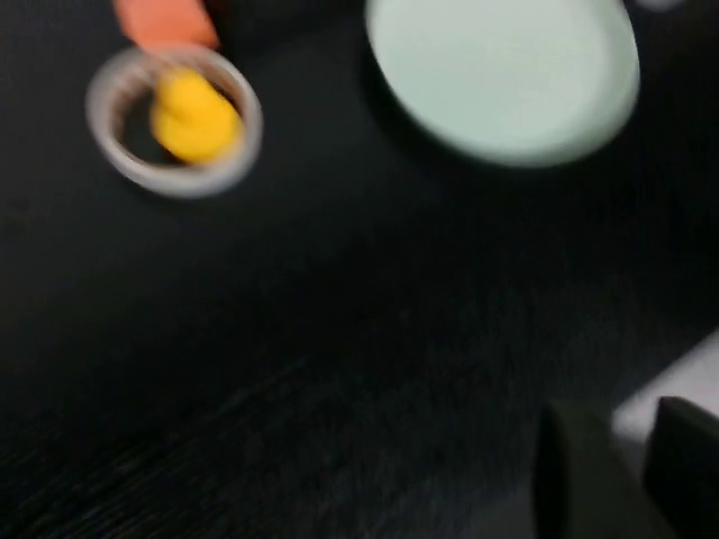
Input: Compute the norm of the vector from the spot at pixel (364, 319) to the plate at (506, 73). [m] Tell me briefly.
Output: About 0.221 metres, straight-line.
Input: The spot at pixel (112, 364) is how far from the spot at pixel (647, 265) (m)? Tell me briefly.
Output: Estimated: 0.336 metres.
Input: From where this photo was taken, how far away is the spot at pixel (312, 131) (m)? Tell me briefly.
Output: 0.443 metres or so.
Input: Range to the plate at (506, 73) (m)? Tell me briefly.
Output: Looks like 0.495 metres.
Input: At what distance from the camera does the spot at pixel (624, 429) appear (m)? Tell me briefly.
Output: The camera is 0.408 metres from the spot at pixel (624, 429).
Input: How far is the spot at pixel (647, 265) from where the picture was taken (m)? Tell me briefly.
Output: It's roughly 0.446 metres from the lens.
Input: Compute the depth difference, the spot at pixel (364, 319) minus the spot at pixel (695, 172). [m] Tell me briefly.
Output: That's about -0.071 metres.
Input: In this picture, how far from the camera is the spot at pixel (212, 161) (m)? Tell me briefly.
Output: The depth is 0.408 metres.
